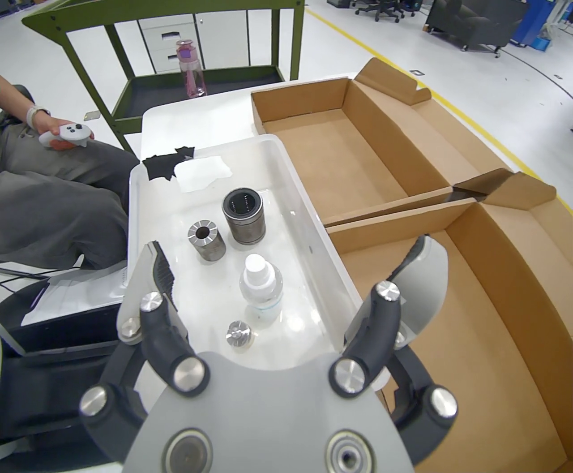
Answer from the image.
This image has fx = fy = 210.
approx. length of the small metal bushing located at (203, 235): 0.06 m
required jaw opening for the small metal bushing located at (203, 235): 0.04 m
